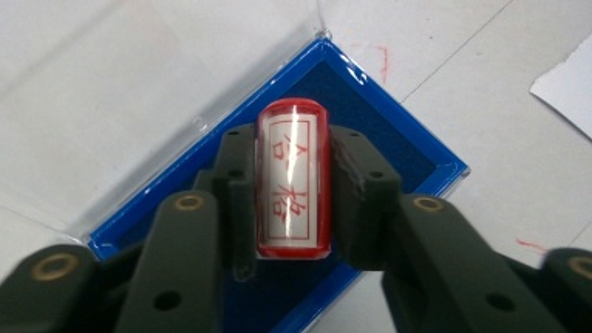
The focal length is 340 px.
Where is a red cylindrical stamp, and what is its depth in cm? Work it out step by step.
Location: (292, 149)
Endpoints: (293, 98), (293, 257)
Size in pixels = 257 − 98 = 159 px
Real size ≈ 4.8 cm
Depth = focal length × real size ÷ size in pixels = 340 × 4.8 ÷ 159 = 10.3 cm
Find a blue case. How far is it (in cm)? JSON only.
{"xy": [275, 304], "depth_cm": 12.7}
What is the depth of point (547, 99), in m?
0.153
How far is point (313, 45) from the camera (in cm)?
14.4
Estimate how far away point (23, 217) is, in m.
0.152
